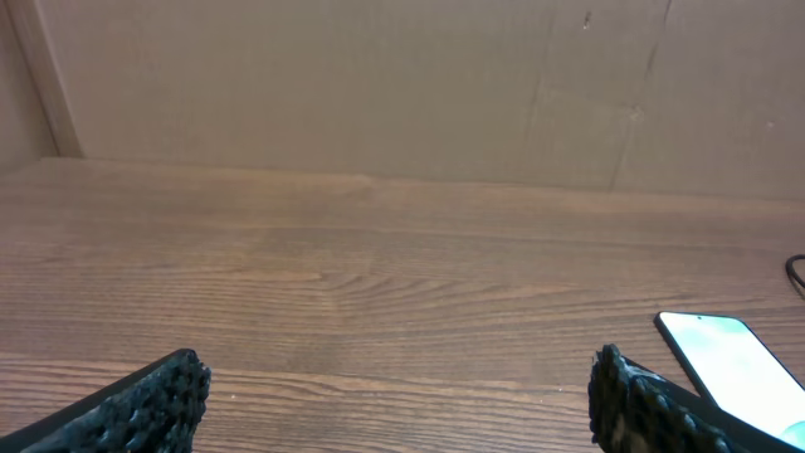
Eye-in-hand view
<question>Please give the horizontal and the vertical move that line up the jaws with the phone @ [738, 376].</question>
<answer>Roughly 10.1 inches to the right and 6.5 inches down.</answer>
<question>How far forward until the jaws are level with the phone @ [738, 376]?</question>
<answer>I'd say 6.2 inches.</answer>
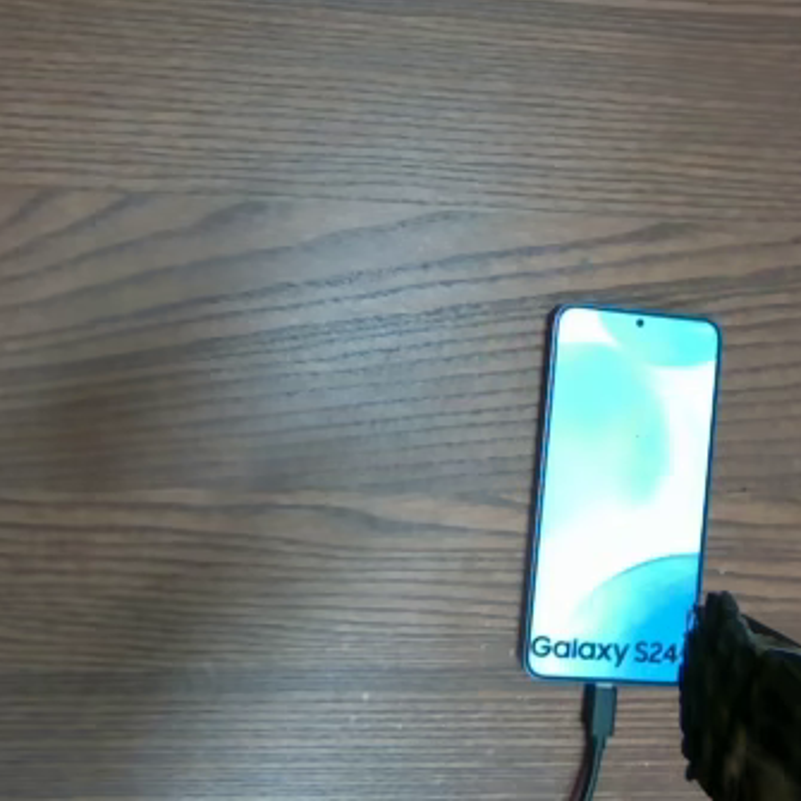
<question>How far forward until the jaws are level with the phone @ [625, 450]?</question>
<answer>I'd say 8.3 inches.</answer>
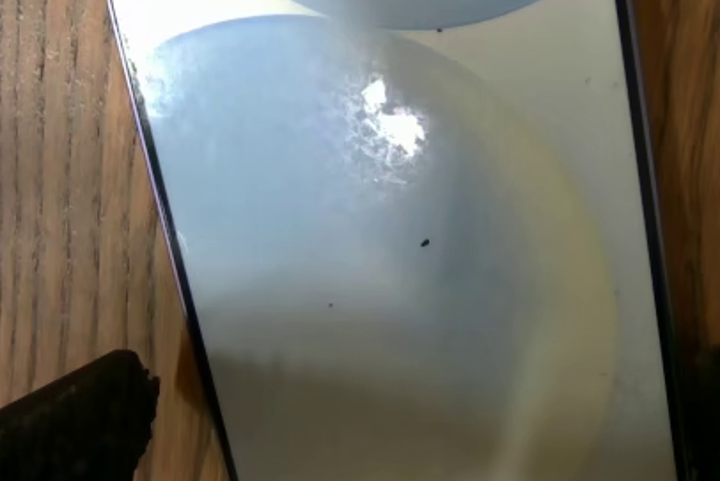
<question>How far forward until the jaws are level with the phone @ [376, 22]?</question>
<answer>I'd say 0.7 inches.</answer>
